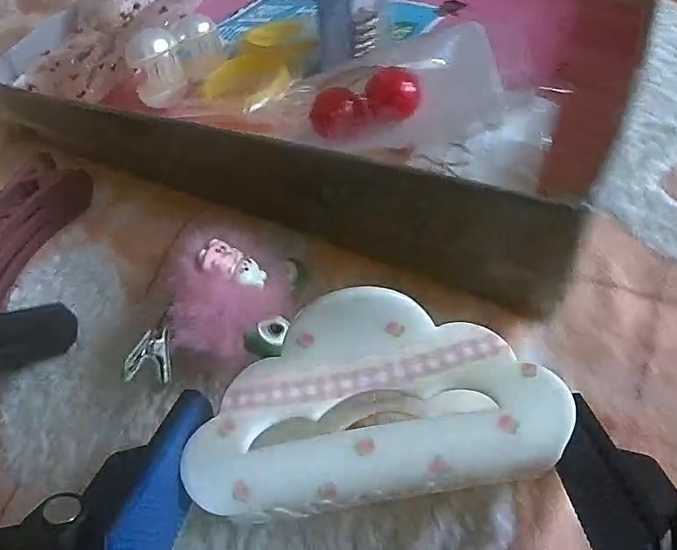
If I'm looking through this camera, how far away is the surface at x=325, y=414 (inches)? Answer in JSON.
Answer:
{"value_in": 3.9}
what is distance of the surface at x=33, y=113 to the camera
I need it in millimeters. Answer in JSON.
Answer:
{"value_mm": 213}
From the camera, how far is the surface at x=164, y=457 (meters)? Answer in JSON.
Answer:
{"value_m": 0.092}
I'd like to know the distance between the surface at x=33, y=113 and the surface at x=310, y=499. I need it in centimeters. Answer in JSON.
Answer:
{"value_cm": 21.5}
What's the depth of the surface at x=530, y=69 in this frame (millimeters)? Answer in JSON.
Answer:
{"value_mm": 204}
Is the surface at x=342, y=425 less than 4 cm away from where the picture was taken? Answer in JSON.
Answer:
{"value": false}
